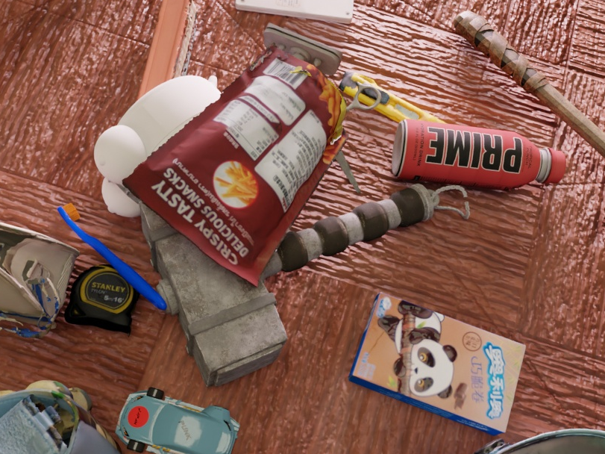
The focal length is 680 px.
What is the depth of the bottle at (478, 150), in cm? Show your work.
Opposite edges: (392, 149), (565, 168)
Actual span: about 18.3 cm
Span in the image = sqrt((565 - 392)^2 + (168 - 149)^2) = 174 px
Distance = focal length * actual span / span in the image = 680 * 18.3 / 174 = 71.5 cm
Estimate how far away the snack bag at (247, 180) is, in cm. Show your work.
Opposite edges: (319, 69), (185, 238)
Actual span: about 18.9 cm
Span in the image = sqrt((319 - 185)^2 + (238 - 69)^2) = 216 px
Distance = focal length * actual span / span in the image = 680 * 18.9 / 216 = 59.5 cm
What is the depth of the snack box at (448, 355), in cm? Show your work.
Opposite edges: (363, 335), (515, 392)
Actual span: about 15.5 cm
Span in the image = sqrt((515 - 363)^2 + (392 - 335)^2) = 162 px
Distance = focal length * actual span / span in the image = 680 * 15.5 / 162 = 65.1 cm
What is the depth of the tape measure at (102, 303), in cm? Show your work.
Opposite edges: (71, 288), (135, 305)
Actual span: about 6.3 cm
Span in the image = sqrt((135 - 71)^2 + (305 - 288)^2) = 66 px
Distance = focal length * actual span / span in the image = 680 * 6.3 / 66 = 64.9 cm
